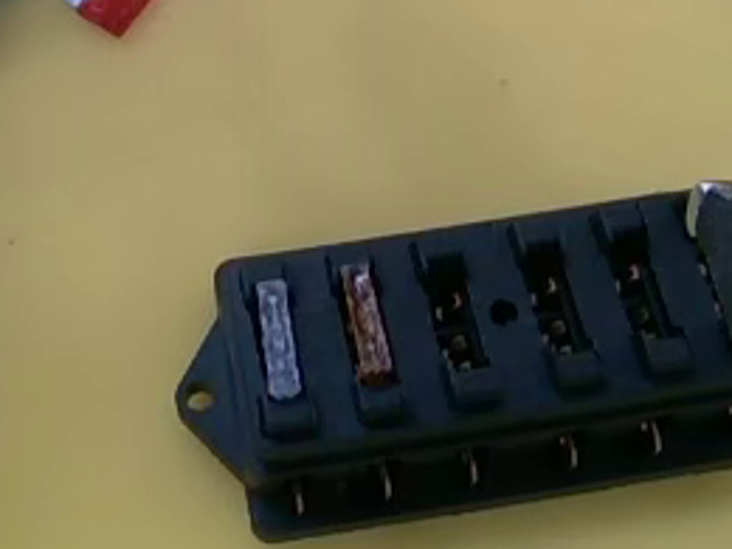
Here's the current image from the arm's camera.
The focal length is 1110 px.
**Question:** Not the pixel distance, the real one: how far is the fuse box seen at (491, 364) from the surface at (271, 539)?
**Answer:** 5.0 centimeters.

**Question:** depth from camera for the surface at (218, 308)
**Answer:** 20.7 centimeters.

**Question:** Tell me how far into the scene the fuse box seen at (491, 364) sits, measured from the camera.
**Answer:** 19.4 centimeters.

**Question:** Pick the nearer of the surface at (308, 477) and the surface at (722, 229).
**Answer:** The surface at (722, 229).

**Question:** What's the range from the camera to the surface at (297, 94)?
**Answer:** 24.6 centimeters.

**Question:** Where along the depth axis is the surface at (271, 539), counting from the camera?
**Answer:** 20.2 centimeters.

